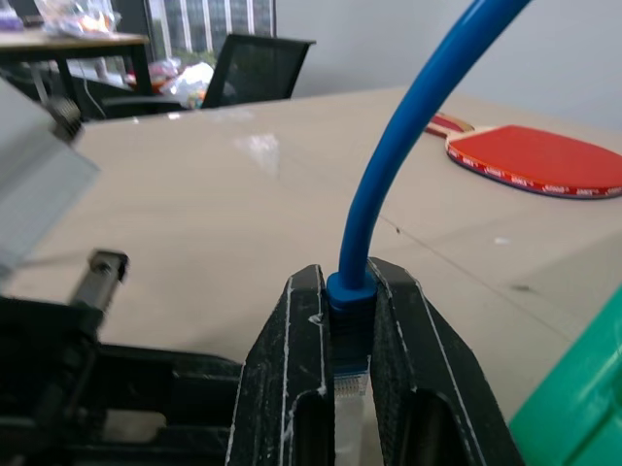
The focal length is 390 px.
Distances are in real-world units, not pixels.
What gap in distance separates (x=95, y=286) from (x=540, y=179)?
0.36 meters

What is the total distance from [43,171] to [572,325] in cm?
22.8

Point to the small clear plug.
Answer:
(349, 389)

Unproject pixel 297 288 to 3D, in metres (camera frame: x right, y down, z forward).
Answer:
(-0.002, 0.011, 0.078)

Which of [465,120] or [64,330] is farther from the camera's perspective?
[465,120]

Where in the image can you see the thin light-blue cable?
(408,146)

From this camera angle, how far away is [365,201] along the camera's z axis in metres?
0.07

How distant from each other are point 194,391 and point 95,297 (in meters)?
0.04

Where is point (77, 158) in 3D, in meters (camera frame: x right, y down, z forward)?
(-0.061, -0.020, 0.103)

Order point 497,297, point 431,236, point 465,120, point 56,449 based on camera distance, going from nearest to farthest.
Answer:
point 56,449 < point 497,297 < point 431,236 < point 465,120

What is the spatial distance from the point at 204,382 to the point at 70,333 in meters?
0.04

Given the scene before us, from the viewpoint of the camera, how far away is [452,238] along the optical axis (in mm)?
263

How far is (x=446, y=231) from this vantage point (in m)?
0.27

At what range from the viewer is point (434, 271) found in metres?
0.23

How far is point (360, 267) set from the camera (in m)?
0.08

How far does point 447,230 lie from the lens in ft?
0.89

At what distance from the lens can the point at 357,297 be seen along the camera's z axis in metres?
0.08

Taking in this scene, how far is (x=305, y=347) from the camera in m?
0.06

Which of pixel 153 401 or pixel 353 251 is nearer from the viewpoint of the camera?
pixel 353 251
